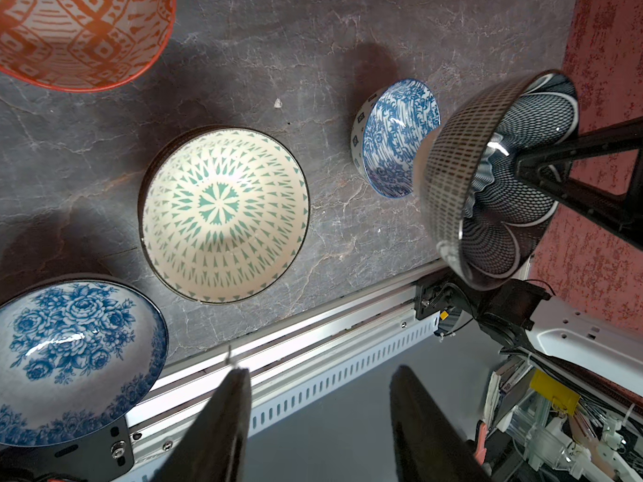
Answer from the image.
Which way and how far, on each of its three axes, should the hand travel to reach the orange bowl near (56, 0)?
[A] right by 168 millimeters, down by 106 millimeters, forward by 172 millimeters [B] right by 168 millimeters, up by 106 millimeters, forward by 172 millimeters [C] left by 168 millimeters, down by 106 millimeters, forward by 172 millimeters [D] left by 168 millimeters, up by 106 millimeters, forward by 172 millimeters
[D] left by 168 millimeters, up by 106 millimeters, forward by 172 millimeters
Relative to my gripper, is the green lattice bowl near (225, 207) on the left or the right?
[A] left [B] right
[A] left
How far must you still advance to be level with the green lattice bowl near (225, 207)?
[A] 117 millimeters [B] 245 millimeters [C] 169 millimeters [D] 80 millimeters
[C] 169 millimeters
